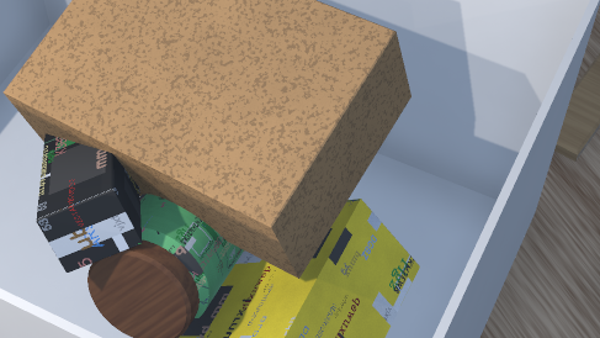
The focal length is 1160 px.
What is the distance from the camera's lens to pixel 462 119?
2.481ft

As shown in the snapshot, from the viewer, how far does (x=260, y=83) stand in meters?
0.625

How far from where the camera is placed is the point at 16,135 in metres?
0.836

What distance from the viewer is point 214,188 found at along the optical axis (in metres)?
0.601

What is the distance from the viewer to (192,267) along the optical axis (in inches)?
25.10

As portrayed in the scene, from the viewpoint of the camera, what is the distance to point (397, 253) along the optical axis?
0.692m

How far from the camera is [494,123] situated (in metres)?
0.745

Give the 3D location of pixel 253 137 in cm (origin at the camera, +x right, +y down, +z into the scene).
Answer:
(-2.5, -1.7, 61.0)

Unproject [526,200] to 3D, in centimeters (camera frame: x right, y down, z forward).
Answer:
(13.0, 1.8, 67.7)

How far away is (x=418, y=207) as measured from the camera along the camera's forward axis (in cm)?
80.3

